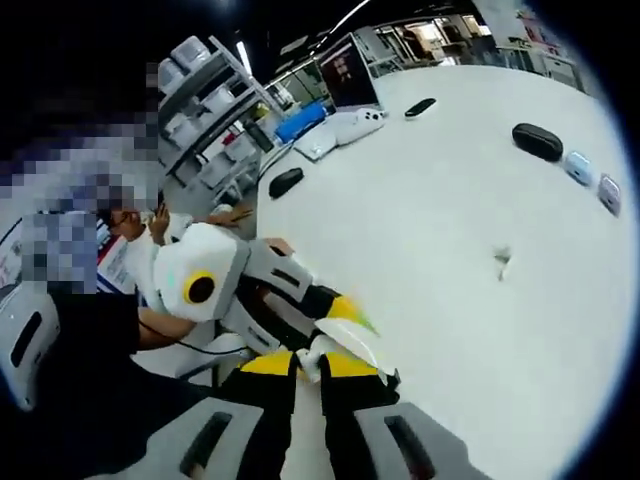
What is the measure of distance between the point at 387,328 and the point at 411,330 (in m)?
0.022

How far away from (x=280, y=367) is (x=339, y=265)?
0.554ft

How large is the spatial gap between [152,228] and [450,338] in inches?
41.15

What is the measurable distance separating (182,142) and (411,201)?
2.269 m

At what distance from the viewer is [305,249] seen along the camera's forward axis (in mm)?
301

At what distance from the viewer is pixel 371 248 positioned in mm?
231

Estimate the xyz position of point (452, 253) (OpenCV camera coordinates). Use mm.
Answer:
(131, 1, 166)

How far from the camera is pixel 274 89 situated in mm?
4543

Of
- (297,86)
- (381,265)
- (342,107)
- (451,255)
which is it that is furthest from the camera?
(297,86)

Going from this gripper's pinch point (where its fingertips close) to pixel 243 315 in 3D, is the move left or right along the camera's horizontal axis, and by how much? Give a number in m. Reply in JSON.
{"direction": "left", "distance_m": 0.073}

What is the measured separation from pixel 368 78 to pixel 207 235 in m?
0.548

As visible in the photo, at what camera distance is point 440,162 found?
0.243 meters

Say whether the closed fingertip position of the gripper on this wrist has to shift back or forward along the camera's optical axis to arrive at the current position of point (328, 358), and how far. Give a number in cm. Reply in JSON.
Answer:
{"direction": "back", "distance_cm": 2.9}

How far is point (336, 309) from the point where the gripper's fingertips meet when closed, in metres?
0.035

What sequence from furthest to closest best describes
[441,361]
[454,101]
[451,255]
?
[454,101]
[451,255]
[441,361]

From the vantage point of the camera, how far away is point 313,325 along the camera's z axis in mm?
213

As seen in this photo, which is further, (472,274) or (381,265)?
(381,265)

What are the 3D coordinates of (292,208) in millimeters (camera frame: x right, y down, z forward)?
(-39, -87, 407)

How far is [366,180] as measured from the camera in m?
0.320

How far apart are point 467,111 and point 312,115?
2.537 ft

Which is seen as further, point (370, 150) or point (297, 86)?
point (297, 86)

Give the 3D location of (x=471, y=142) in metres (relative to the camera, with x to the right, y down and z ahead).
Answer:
(0.246, -0.171, 0.224)

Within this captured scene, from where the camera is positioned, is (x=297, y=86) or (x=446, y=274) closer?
(x=446, y=274)

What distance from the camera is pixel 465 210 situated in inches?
7.10

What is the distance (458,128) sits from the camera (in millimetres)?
261

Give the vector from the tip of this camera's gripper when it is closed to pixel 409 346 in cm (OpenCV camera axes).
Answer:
(6.6, 2.0, 1.7)

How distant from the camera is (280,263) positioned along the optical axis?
6.84 inches
